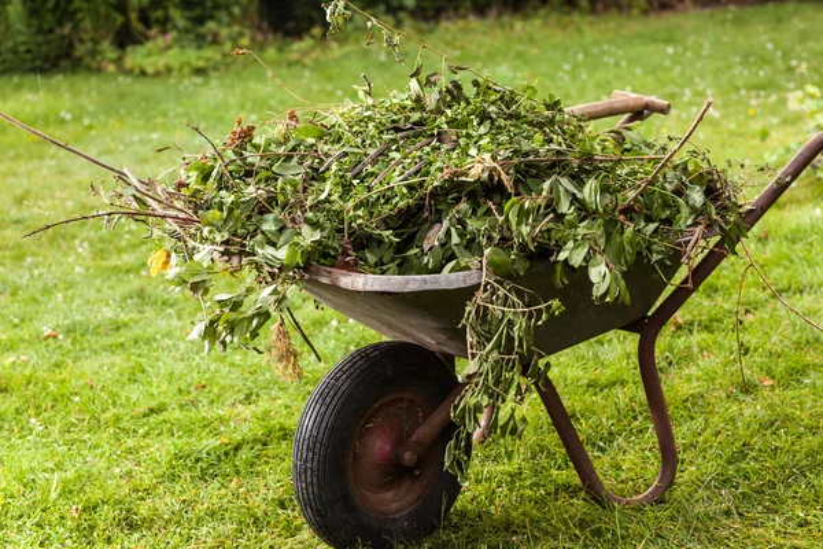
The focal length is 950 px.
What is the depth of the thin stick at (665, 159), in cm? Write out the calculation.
Edges: (712, 102), (622, 211)
Physical size ≈ 30.5 cm
Apparent size = √((712 - 622)² + (211 - 102)²) = 141 px
Depth = focal length × physical size / apparent size = 950 × 30.5 / 141 = 205.5 cm
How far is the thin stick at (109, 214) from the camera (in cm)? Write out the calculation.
Edges: (26, 233), (197, 219)
Physical size ≈ 38.4 cm
Apparent size = √((197 - 26)² + (233 - 219)²) = 172 px
Depth = focal length × physical size / apparent size = 950 × 38.4 / 172 = 212.1 cm
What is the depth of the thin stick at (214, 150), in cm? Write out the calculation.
Edges: (191, 124), (234, 183)
Physical size ≈ 16.8 cm
Apparent size = √((234 - 191)² + (183 - 124)²) = 73 px
Depth = focal length × physical size / apparent size = 950 × 16.8 / 73 = 218.6 cm
